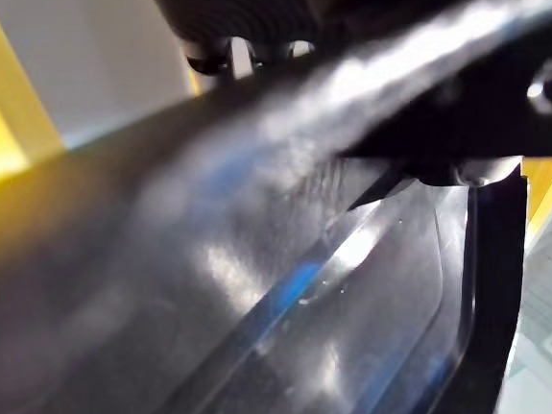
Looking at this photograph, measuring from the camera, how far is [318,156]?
0.06 m

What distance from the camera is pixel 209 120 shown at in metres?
0.05

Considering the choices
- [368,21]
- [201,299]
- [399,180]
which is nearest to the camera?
[368,21]

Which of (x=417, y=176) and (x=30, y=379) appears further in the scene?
(x=417, y=176)

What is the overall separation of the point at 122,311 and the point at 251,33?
0.191 ft

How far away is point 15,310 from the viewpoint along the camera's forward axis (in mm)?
49

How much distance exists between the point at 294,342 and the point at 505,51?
91 mm

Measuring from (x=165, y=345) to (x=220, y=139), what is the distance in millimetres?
46

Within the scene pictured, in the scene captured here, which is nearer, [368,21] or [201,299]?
[368,21]

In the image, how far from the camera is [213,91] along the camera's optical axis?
0.184 ft

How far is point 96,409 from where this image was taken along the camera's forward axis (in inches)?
2.27

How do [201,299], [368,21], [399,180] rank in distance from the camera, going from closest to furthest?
[368,21]
[201,299]
[399,180]

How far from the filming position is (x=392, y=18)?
1.71 inches

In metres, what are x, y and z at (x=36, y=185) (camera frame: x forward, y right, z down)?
(0.077, -0.058, -0.005)

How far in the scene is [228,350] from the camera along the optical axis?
0.260 feet

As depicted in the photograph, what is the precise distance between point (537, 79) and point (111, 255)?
7.3 cm

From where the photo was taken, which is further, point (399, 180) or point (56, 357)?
point (399, 180)

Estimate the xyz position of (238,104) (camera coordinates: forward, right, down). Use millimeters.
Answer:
(53, -6, -17)

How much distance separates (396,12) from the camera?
1.69 inches

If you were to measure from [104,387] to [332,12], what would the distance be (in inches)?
3.04

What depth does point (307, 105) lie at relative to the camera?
52mm

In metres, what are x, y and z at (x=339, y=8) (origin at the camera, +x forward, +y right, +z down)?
(0.046, 0.009, -0.029)
